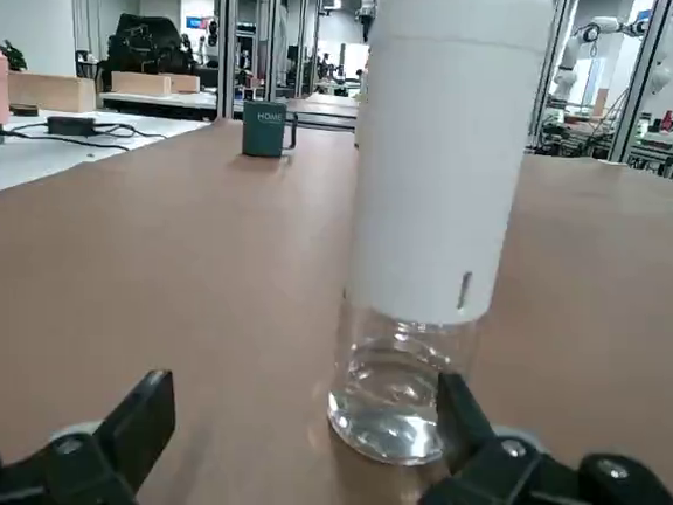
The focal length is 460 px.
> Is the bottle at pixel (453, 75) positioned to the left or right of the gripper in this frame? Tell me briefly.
I'm going with right.
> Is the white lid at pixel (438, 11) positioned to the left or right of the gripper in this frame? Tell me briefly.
I'm going with right.
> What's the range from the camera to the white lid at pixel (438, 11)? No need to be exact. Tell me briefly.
141 millimeters, roughly.
